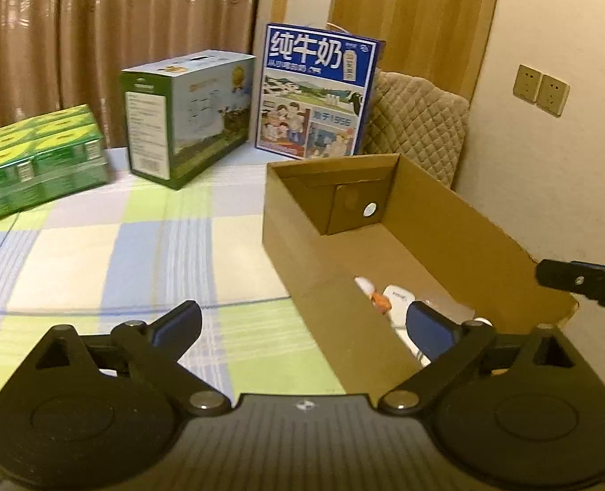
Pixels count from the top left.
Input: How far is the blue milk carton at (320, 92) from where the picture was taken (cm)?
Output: 59.3
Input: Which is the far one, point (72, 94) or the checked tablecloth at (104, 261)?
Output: point (72, 94)
